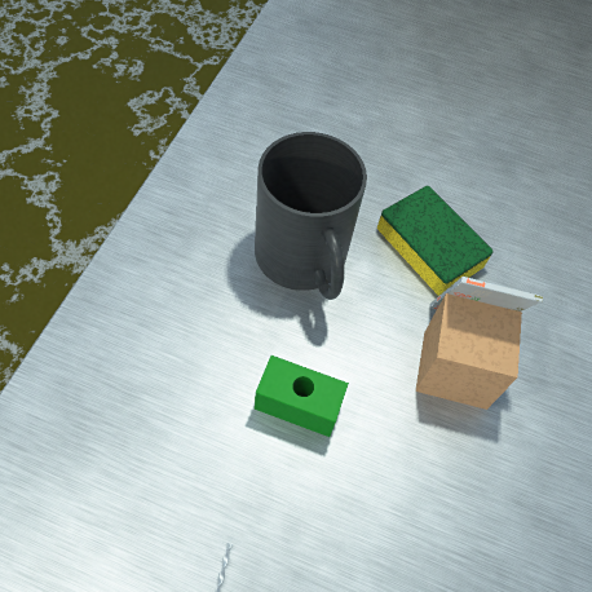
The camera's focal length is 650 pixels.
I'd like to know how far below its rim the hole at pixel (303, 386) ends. 1.3 inches
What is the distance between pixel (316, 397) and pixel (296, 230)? 4.9 inches
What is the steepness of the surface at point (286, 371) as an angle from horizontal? 0°
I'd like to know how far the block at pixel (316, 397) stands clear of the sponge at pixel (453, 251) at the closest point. 5.2 inches
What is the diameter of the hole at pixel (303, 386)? 0.6 inches
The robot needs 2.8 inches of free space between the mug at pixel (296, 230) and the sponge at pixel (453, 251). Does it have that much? no
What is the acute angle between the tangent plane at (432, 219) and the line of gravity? 90°
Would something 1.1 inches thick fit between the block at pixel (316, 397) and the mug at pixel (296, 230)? yes
